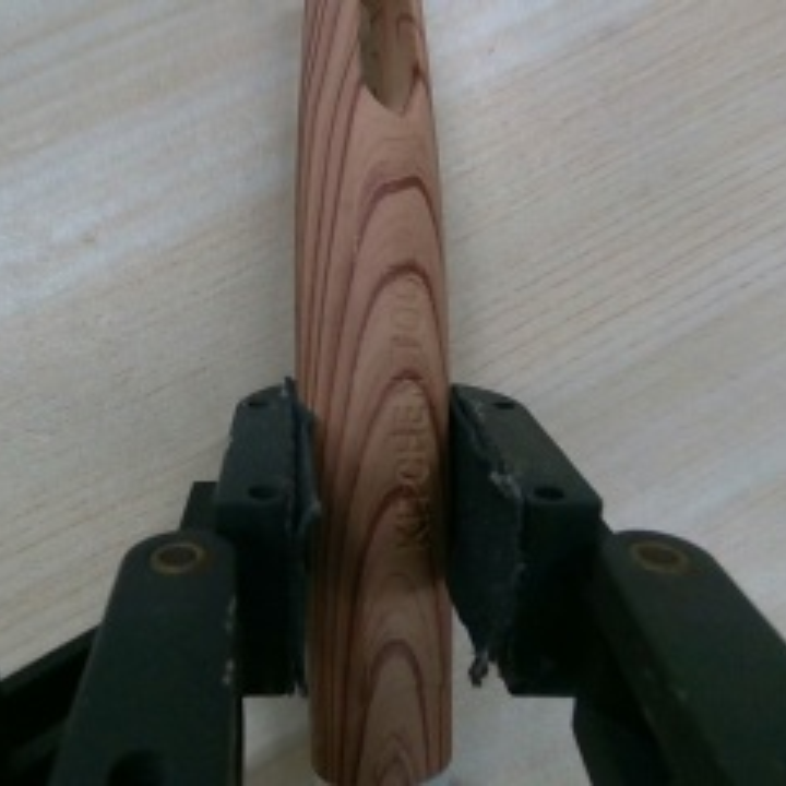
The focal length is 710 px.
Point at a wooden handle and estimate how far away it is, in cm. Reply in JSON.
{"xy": [371, 299], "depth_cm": 9.2}
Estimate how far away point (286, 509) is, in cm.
7.4
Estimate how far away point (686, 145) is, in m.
0.122
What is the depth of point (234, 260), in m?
0.117
